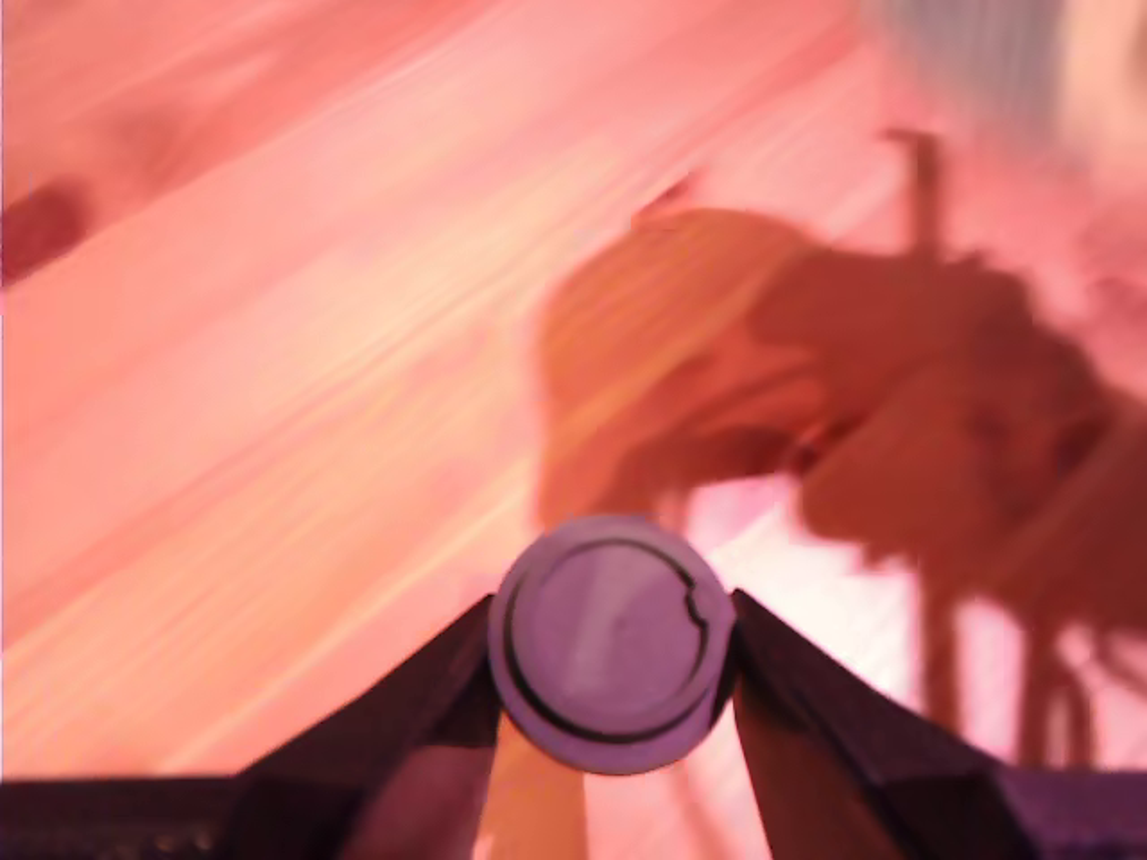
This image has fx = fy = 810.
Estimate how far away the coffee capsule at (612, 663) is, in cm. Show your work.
Real size: about 3.8 cm
Edges: (612, 516), (612, 774)
Apparent size = 774 - 516 = 258 px
Depth = focal length * real size / apparent size = 810 * 3.8 / 258 = 11.9 cm
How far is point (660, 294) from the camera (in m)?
0.244
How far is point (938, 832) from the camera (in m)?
0.064
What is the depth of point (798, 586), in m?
0.210
